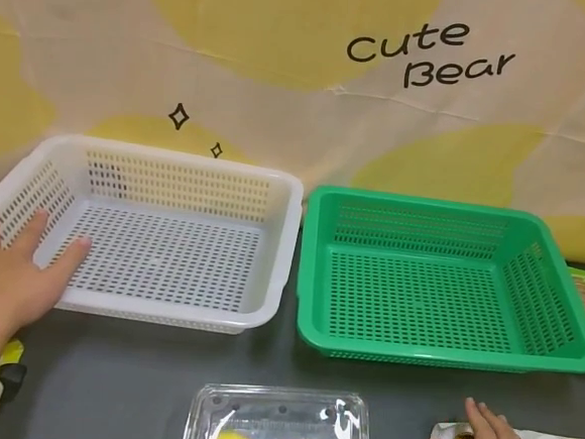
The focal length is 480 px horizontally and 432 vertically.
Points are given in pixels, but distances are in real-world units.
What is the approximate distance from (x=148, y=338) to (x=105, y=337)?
4.8 cm

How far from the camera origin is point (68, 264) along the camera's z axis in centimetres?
51.3

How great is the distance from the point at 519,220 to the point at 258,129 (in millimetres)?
401

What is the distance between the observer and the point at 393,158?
2.075 feet

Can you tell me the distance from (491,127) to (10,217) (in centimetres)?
59.9

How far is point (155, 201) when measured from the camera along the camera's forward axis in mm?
738

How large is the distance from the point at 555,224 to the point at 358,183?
32.0 cm

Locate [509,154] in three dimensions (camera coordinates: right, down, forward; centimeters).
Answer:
(29.1, -9.7, 61.2)

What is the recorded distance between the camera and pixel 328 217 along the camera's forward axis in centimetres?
69.1

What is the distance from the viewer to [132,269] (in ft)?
2.153

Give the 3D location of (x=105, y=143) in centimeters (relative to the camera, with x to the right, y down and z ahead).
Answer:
(-25.6, -11.7, 68.7)

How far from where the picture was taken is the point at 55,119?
25.90 inches

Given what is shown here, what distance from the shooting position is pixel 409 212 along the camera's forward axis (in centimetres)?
68.4

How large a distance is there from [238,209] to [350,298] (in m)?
0.222

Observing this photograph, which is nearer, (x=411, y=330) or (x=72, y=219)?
(x=411, y=330)

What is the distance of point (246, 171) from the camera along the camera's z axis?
2.254 ft

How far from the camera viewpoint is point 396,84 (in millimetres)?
545

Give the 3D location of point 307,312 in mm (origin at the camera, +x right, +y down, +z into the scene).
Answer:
(17, 110, 514)

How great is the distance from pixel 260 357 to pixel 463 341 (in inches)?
10.75
